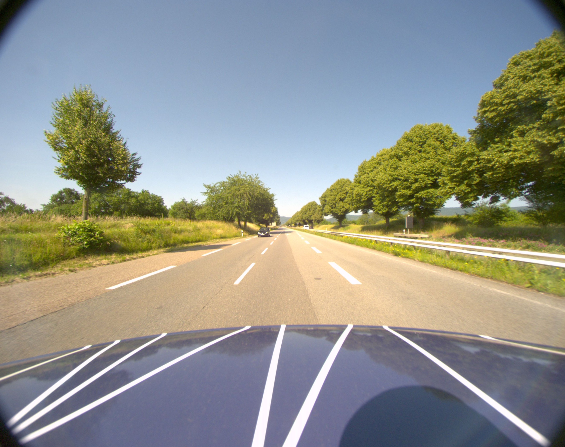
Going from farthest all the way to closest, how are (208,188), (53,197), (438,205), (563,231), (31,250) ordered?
(53,197) > (208,188) > (438,205) > (563,231) > (31,250)

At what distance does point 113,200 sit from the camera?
51041 millimetres

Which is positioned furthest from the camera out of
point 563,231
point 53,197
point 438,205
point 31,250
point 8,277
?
point 53,197

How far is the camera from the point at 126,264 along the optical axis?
31.4 ft

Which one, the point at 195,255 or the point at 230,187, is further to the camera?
the point at 230,187

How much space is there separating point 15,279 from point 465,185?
2904 centimetres

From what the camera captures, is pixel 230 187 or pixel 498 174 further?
pixel 230 187

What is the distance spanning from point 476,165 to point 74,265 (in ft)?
90.7

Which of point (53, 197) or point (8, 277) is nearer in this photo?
point (8, 277)

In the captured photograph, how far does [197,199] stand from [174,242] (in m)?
40.3

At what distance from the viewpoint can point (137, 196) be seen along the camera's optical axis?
6320 centimetres

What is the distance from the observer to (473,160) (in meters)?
16.8

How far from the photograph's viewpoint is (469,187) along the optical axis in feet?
61.3

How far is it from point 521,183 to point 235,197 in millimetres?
34305

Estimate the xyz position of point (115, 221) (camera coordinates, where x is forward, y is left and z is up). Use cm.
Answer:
(1905, 1610, 41)

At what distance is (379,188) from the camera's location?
32.9 metres

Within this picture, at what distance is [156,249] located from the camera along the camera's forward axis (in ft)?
47.1

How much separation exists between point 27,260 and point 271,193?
138 ft

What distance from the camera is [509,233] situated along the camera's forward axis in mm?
19194

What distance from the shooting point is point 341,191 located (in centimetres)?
6552

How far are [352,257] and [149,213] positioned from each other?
77166 millimetres

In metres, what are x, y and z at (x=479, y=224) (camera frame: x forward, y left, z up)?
(29.25, -28.89, 0.24)

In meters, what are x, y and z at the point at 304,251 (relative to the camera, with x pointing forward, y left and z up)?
(12.26, -1.29, -1.60)
